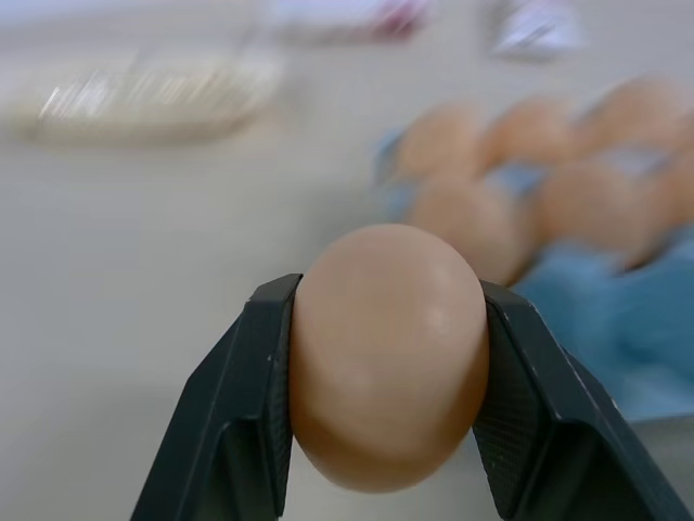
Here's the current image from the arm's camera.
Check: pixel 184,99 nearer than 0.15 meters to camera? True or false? False
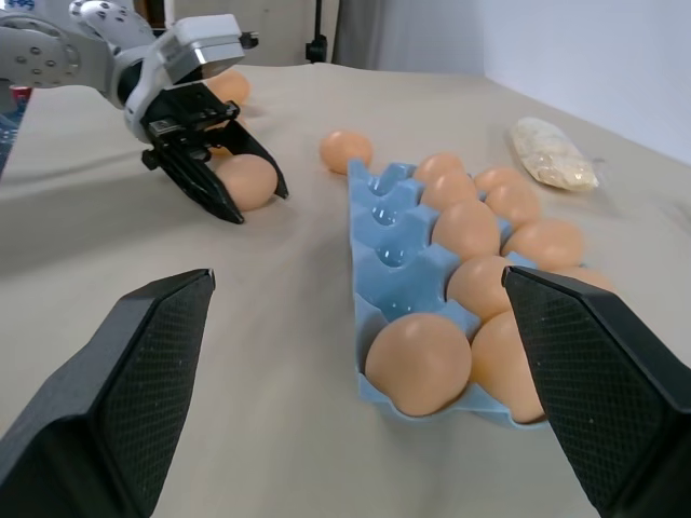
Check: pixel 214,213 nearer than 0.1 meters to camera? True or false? False
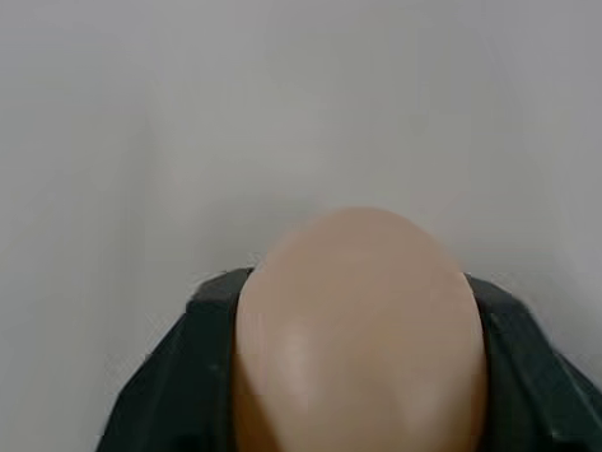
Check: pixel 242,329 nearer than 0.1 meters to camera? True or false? True
